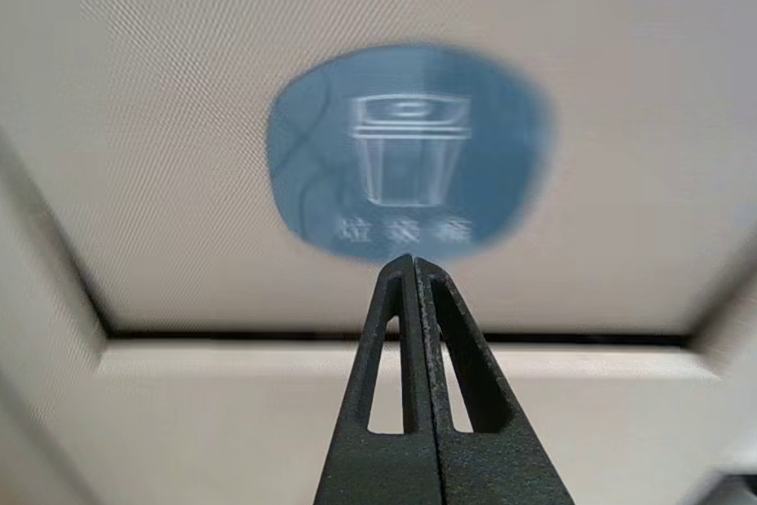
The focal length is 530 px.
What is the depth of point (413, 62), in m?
0.167
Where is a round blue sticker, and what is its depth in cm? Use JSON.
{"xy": [409, 139], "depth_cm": 18.7}
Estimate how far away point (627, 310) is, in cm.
25.5
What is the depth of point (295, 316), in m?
0.253
